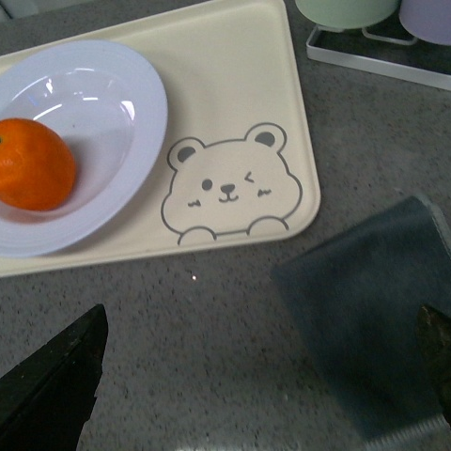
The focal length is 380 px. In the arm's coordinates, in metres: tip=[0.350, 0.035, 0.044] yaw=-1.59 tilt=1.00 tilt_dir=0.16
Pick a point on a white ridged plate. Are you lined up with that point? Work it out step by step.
White ridged plate: pixel (95, 91)
Going straight down, the gripper lands at: (296, 371)
Offset right in the image ≈ -0.175 m
Offset up in the image ≈ 0.256 m
Image right, in the arm's axes = (cos(yaw), sin(yaw)) = (cos(-1.59), sin(-1.59)) = (-0.019, -1.000)
Image up, in the arm's axes = (-sin(yaw), cos(yaw)) = (1.000, -0.019)
Move = offset right * image right + offset up * image up = -0.175 * (-0.019, -1.000) + 0.256 * (1.000, -0.019) = (0.259, 0.170) m
Goal = tip + move = (0.350, 0.035) + (0.259, 0.170) = (0.609, 0.205) m
Distance to move = sqrt(0.259^2 + 0.170^2) = 0.310 m
Lined up (within 0.02 m)? 0.310 >= 0.02, so no
